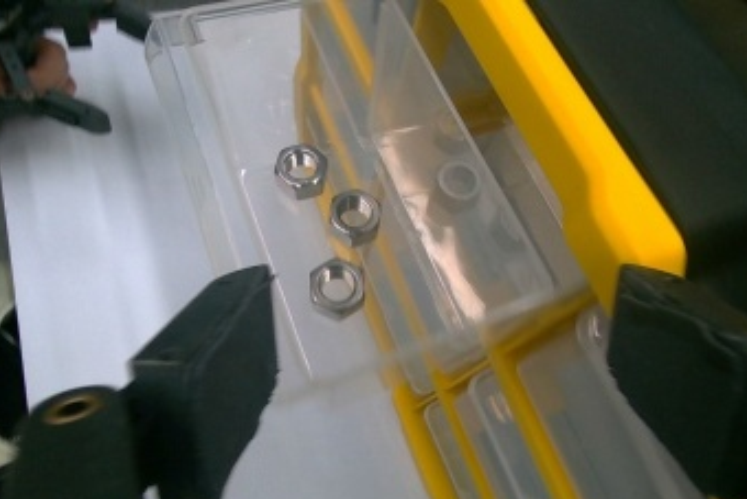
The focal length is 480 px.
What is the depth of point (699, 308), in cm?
7.5
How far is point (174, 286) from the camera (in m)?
0.40
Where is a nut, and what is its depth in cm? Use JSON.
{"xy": [302, 168], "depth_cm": 20.4}
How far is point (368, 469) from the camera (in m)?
0.37
